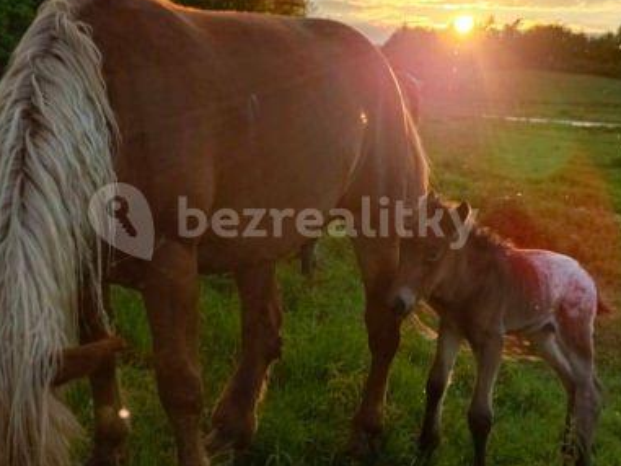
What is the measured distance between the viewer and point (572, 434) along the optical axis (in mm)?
4770

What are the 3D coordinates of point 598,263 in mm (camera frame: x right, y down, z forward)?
(3381, 352, 9632)

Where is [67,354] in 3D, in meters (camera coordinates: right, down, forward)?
(-0.68, 0.34, 2.26)

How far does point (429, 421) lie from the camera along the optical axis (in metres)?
4.60

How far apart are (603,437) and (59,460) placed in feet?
13.6

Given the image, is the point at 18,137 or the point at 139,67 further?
the point at 139,67

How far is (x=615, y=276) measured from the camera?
9387 mm

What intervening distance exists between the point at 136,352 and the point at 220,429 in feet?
3.49

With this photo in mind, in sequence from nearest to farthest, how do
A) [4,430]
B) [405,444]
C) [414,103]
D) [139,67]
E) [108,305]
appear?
1. [4,430]
2. [139,67]
3. [108,305]
4. [405,444]
5. [414,103]

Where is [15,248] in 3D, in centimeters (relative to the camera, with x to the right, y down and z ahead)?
(-89, 5, 241)

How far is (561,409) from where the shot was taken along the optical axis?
5.80 meters

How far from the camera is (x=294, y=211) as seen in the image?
3.97 m

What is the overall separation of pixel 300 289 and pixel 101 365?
16.2ft

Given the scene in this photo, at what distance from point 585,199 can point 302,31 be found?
10.8 metres

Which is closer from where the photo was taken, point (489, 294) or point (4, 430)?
point (4, 430)

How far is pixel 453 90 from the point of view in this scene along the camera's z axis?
155ft

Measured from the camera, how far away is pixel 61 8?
3.10m

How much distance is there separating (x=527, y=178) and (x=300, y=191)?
526 inches

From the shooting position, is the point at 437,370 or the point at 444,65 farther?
the point at 444,65

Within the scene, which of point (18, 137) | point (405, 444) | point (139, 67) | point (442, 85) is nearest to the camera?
point (18, 137)

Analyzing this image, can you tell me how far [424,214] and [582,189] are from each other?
445 inches

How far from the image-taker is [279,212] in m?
3.86

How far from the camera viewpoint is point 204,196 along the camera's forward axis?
127 inches
